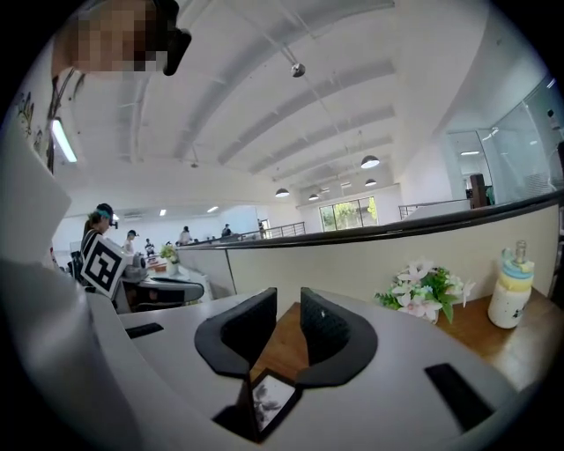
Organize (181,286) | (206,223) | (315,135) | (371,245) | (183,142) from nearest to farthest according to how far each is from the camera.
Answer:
(181,286) → (371,245) → (183,142) → (315,135) → (206,223)

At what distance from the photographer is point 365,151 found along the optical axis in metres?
4.133

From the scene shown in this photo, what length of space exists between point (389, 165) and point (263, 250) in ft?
19.461

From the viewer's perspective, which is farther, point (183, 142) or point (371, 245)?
point (183, 142)

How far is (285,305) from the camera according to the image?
587 millimetres

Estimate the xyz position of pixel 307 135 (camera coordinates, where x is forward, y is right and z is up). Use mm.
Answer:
(3572, 648, 2665)

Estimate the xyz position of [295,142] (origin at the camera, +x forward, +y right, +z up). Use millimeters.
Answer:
(3860, 292, 2587)

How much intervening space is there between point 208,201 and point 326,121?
176.10 inches

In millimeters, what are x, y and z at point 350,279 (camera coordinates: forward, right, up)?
(416, 221, -195)

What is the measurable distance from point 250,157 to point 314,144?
2.188 m

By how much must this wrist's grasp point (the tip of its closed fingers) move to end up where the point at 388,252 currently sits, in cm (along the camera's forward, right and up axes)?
(23.9, 31.8, -3.6)

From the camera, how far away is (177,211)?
409.0 centimetres

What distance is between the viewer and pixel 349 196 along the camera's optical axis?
5203mm

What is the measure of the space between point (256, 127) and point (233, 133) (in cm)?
66.6

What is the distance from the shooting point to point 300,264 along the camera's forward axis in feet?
1.721

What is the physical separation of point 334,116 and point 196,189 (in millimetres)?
4760

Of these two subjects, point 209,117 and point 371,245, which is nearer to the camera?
point 371,245

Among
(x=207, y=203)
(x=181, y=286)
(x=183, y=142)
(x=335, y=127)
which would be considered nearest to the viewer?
(x=181, y=286)

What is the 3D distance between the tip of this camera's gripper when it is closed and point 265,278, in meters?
0.599

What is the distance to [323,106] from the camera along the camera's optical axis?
2.481 meters

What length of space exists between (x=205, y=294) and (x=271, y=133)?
399.7cm

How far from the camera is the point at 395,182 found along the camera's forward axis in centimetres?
409.4

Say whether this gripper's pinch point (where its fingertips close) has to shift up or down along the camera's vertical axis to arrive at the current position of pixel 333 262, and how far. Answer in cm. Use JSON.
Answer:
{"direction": "down", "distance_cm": 8.4}

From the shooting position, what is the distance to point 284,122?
3.030 metres

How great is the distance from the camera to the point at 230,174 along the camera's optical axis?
15.376 ft

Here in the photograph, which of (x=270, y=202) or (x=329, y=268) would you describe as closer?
(x=329, y=268)

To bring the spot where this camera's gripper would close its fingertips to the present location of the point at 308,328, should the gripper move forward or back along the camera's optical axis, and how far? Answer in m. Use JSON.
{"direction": "back", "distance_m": 0.021}
